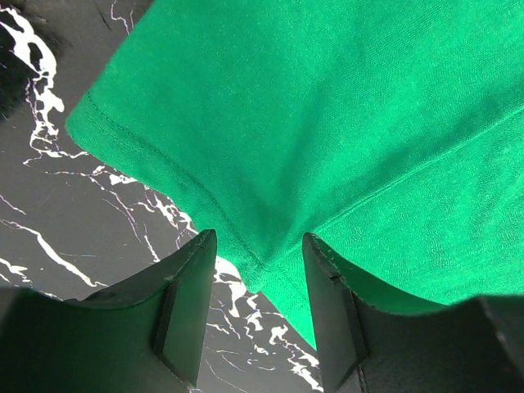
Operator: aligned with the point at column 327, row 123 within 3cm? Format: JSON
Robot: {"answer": false}
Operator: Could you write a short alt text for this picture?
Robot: A bright green cloth lies on a dark, white-veined surface beneath two black gripper fingers.
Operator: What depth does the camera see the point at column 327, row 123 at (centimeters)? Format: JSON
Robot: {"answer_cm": 14.1}
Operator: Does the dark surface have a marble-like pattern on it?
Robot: Yes, with white veins.
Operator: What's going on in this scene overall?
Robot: A piece of bright green fabric with a stitched edge is spread over a dark surface patterned with white veins. Two black gripper fingers reach in from the bottom of the view, with an open gap between them near the cloth.
